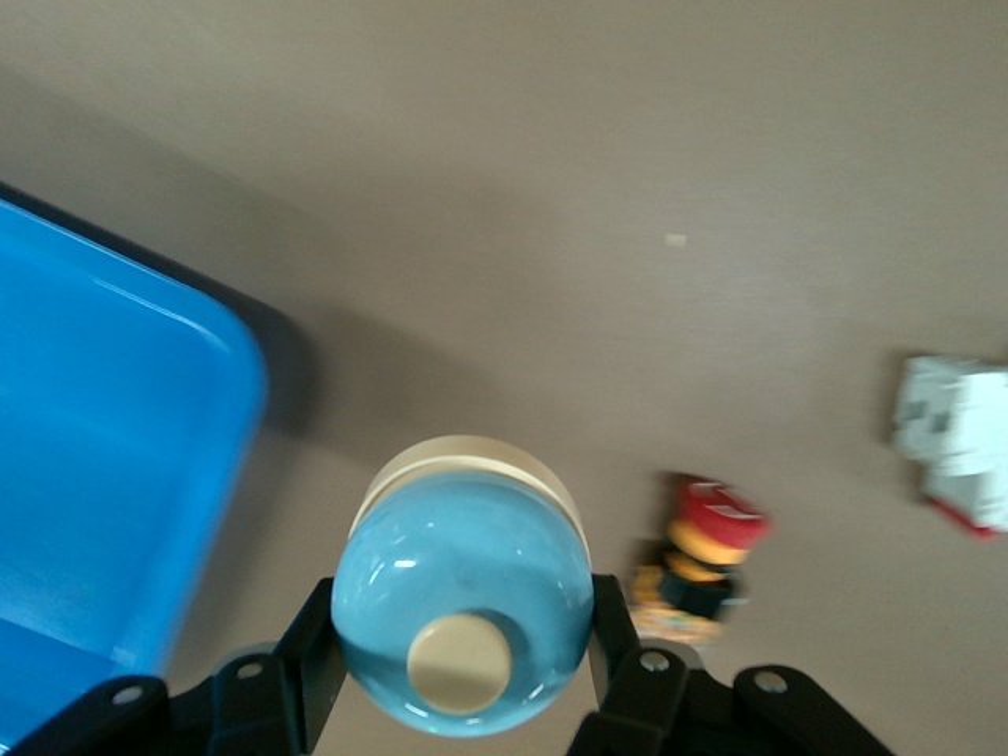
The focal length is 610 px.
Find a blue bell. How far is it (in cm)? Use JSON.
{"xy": [462, 618], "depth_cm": 11.6}
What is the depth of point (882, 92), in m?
0.242
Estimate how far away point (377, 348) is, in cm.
27.3
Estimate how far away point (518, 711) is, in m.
0.124
